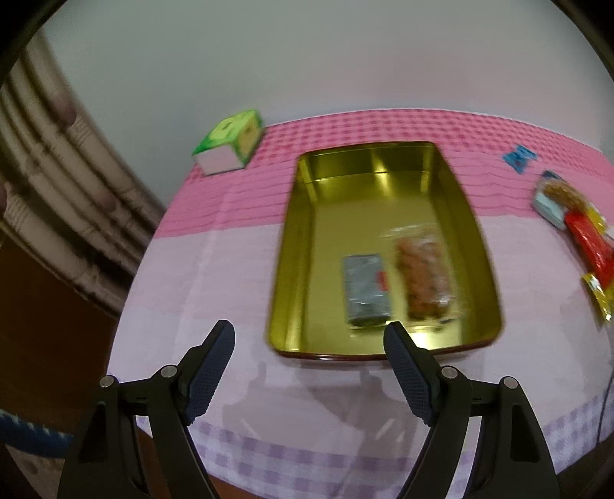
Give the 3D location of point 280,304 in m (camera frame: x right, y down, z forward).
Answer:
(-0.022, 0.037, 0.189)

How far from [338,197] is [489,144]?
0.987 ft

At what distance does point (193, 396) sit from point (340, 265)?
191 millimetres

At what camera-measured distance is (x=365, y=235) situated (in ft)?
0.806

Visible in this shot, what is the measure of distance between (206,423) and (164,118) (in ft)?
2.152

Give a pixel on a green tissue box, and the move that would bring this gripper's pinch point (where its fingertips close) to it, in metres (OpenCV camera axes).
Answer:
[230,142], offset (-0.128, -0.230, 0.214)

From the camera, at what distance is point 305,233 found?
25.9 centimetres

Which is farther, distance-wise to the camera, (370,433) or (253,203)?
(253,203)

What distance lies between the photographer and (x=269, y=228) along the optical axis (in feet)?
0.954

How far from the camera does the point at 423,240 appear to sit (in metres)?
0.208

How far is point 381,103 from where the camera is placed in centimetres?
39.0

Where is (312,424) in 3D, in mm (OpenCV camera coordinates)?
(4, 136, 160)

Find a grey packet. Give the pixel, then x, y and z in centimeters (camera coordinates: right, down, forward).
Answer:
[364,288], at (4.7, 2.3, 18.7)

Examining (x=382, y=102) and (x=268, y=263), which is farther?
(x=382, y=102)

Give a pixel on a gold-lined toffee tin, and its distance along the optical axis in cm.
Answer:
(302, 246), 25.1 cm

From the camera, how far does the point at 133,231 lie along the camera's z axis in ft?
2.139

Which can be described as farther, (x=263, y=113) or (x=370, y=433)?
(x=263, y=113)

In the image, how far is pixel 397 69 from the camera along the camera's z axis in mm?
318

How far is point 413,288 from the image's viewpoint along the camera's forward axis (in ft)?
0.604
